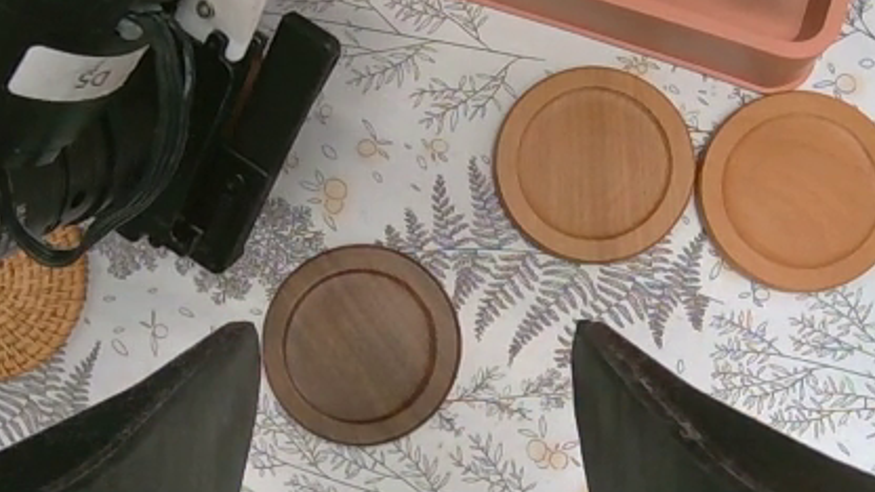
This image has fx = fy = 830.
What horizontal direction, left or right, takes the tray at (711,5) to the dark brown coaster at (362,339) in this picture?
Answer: left
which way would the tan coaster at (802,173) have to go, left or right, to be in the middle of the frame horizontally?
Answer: left
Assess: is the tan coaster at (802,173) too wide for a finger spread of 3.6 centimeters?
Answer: Yep
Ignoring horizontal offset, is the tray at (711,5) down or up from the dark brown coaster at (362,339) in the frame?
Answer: up
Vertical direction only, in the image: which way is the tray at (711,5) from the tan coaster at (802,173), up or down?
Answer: up
